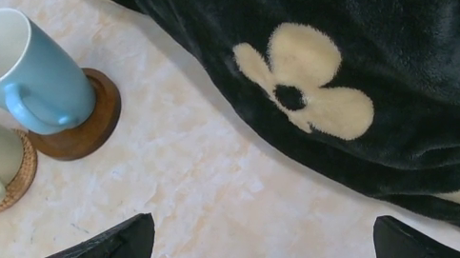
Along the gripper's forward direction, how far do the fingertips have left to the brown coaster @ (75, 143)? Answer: Around 200 mm.
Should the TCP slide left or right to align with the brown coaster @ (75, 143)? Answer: Left.
